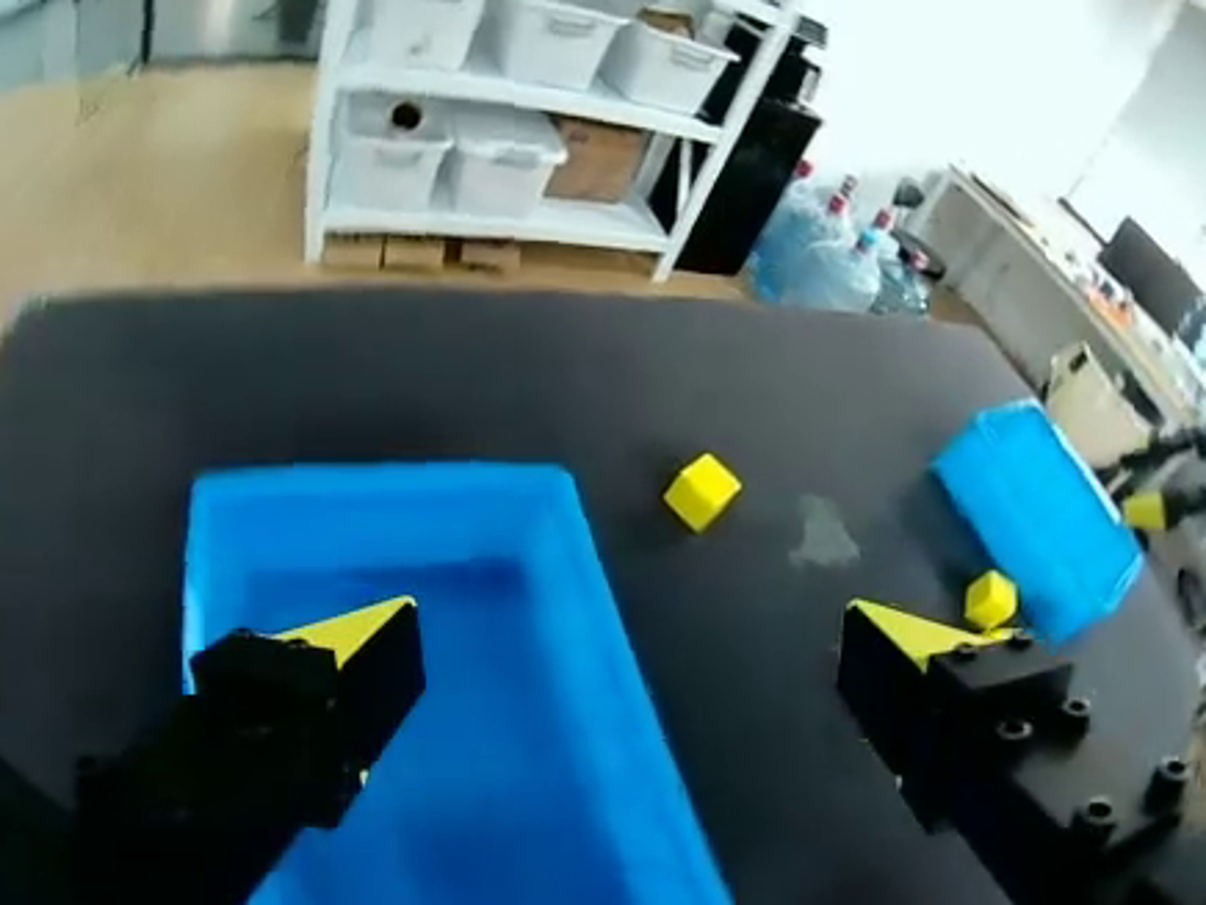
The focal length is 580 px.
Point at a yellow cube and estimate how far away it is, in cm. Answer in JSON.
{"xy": [703, 488], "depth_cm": 34.9}
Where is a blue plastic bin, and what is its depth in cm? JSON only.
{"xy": [513, 884], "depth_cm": 18.5}
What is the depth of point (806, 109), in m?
1.641
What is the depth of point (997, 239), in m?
2.806
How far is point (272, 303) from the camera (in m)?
0.352
